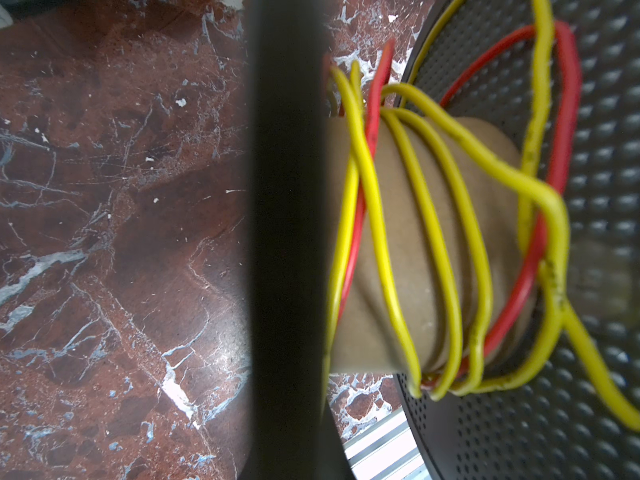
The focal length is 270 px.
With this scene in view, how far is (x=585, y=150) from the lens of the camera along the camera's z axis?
2.55 inches

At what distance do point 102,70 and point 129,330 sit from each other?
0.535 feet

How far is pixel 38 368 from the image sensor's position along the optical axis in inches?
6.52

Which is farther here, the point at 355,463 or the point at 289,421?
the point at 355,463

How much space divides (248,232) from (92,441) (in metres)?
0.178

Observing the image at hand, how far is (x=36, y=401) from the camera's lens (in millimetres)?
167

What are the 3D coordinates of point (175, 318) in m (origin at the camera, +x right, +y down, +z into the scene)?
(-0.106, 0.053, 0.189)

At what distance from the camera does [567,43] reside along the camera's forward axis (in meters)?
0.067

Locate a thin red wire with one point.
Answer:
[567, 104]

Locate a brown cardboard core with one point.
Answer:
(411, 249)

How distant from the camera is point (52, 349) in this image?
0.167 metres

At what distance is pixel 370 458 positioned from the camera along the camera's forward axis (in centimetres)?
25.0

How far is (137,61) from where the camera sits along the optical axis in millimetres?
166

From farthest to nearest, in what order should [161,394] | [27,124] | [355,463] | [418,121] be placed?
[355,463] → [161,394] → [27,124] → [418,121]

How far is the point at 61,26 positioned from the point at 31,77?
0.035 metres

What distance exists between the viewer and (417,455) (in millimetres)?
264

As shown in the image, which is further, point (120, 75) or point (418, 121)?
point (120, 75)

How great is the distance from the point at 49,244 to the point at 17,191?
34 mm

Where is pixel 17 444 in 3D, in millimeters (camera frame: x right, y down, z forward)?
(-205, 130, 166)
